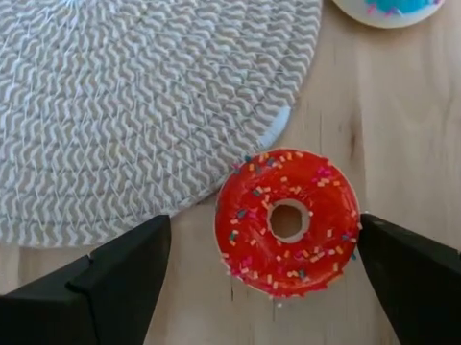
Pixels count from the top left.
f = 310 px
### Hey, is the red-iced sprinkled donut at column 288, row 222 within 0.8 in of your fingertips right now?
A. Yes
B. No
A

